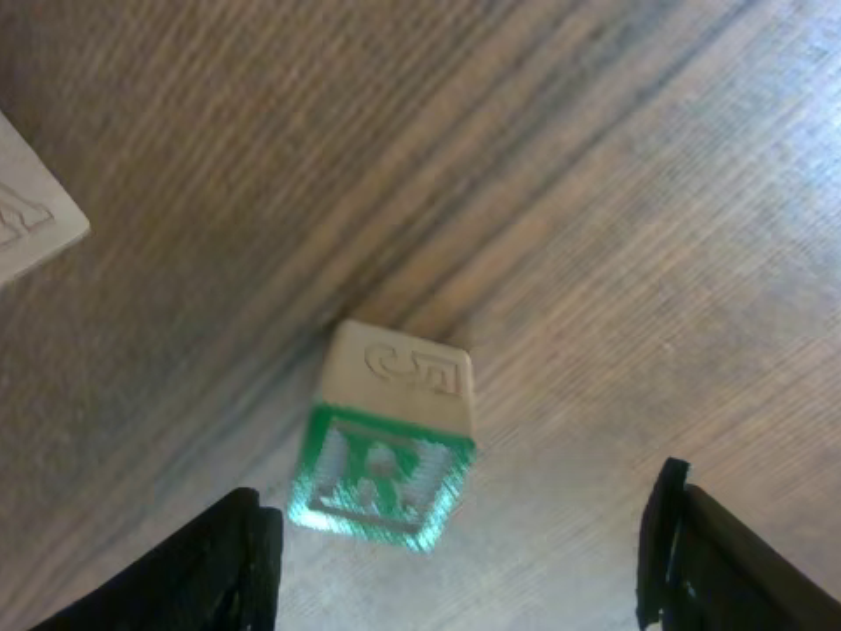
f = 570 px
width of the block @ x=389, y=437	2.9 centimetres
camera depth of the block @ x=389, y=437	10.0 centimetres
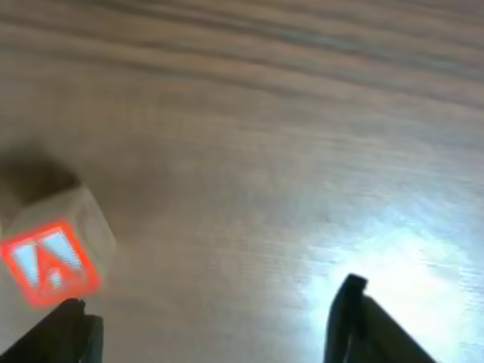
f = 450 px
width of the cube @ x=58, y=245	4.1 centimetres
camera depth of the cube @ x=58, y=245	16.0 centimetres
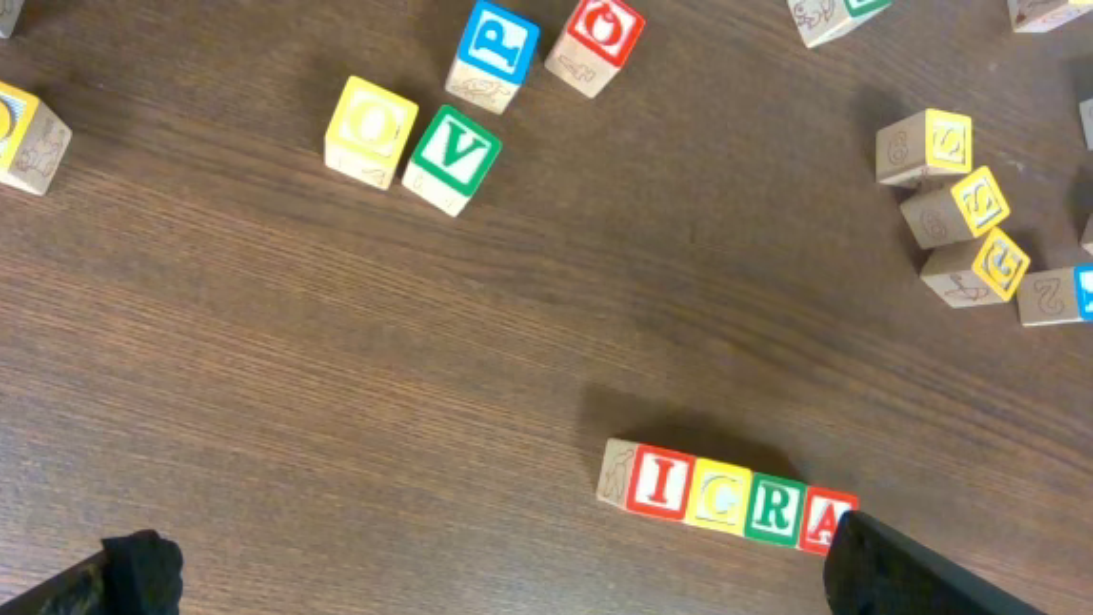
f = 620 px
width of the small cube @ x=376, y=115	2.9 centimetres
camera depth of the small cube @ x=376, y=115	25.0 centimetres
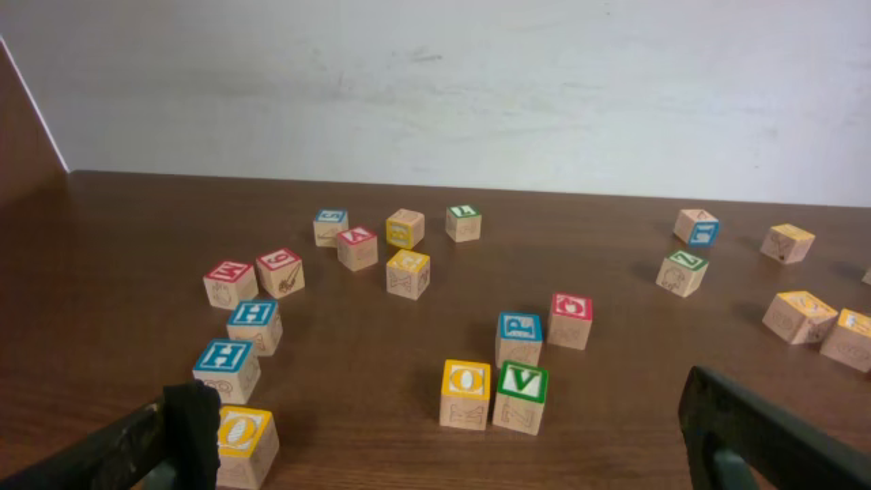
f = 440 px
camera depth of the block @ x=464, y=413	27.7 centimetres
